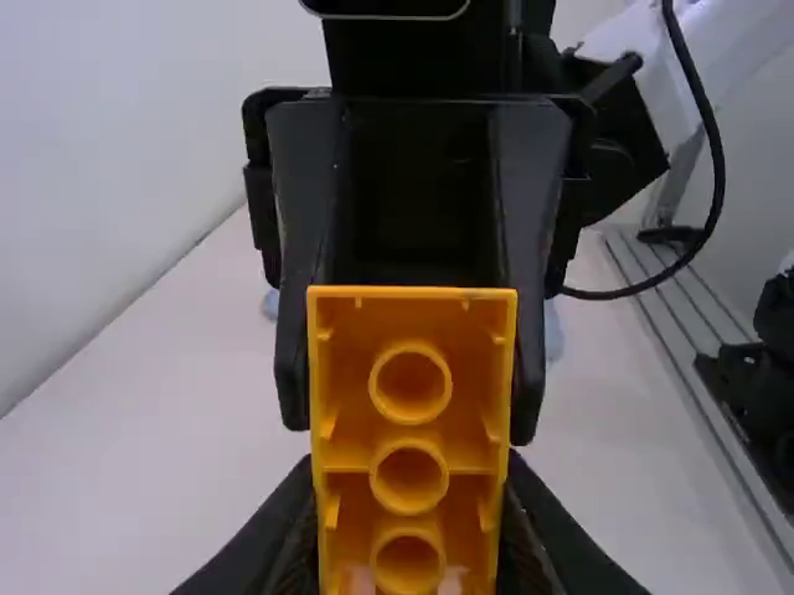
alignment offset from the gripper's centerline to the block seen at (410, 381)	0.0cm left; 2.5cm up
